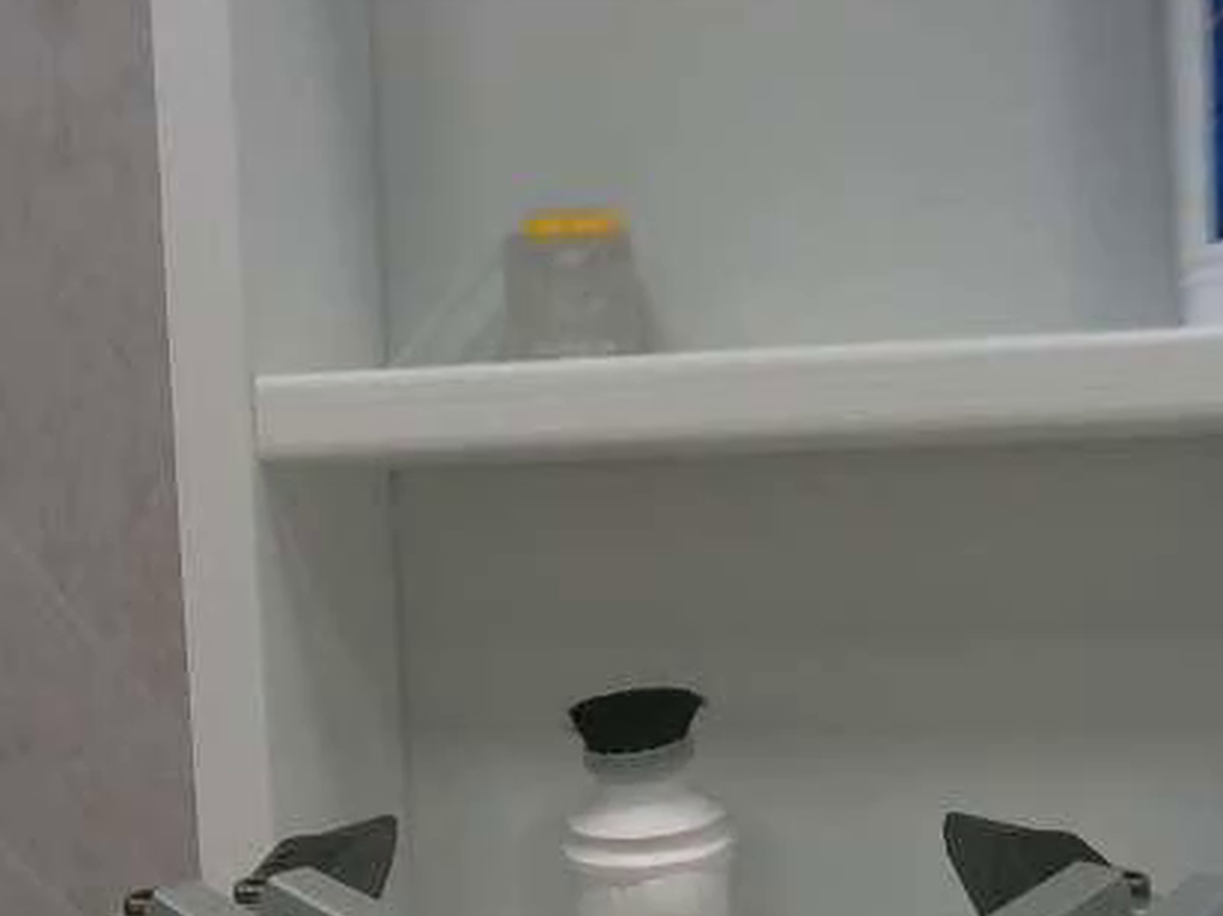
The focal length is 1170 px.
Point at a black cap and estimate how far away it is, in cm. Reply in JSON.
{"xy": [644, 718], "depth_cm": 26.6}
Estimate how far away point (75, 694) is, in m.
0.359
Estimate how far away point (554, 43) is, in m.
0.319
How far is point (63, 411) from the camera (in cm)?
35.6
